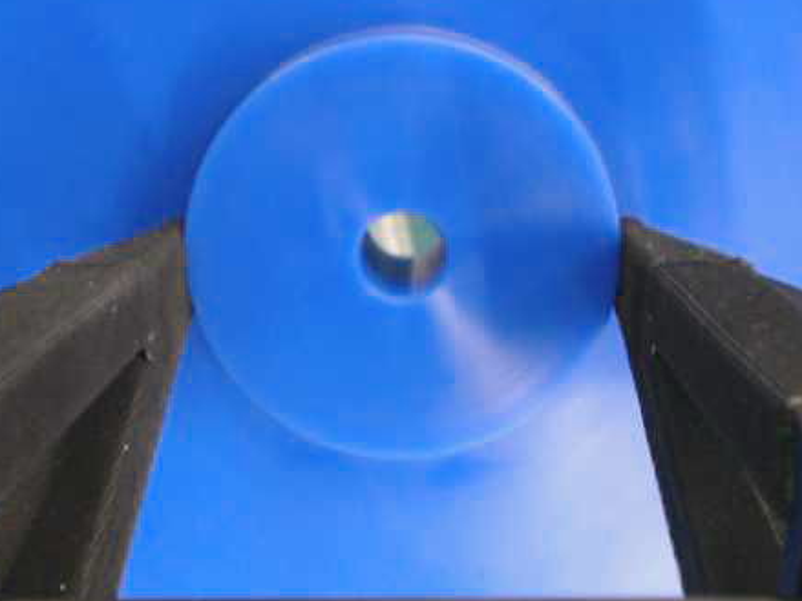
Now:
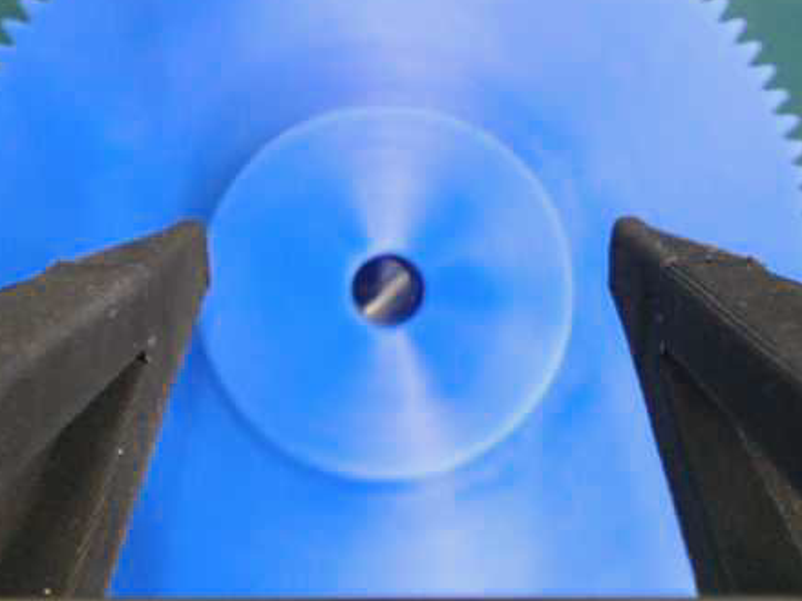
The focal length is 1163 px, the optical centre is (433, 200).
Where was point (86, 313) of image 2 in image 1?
on the gripper
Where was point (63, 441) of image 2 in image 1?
on the gripper
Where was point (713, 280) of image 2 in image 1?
on the gripper
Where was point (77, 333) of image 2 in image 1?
on the gripper
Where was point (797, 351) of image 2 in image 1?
on the gripper
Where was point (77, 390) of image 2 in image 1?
on the gripper
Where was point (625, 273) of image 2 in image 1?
on the gripper
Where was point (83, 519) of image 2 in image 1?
on the gripper
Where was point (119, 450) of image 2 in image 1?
on the gripper
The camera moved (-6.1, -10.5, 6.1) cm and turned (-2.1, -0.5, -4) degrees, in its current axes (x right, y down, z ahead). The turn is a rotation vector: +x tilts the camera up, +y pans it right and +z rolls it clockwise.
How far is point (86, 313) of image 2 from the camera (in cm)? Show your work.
Same point in image 1: it moves with the camera, so can't triangulate
Depth: about 12.3 cm
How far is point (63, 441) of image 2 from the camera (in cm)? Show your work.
Same point in image 1: it moves with the camera, so can't triangulate
Depth: about 13.6 cm
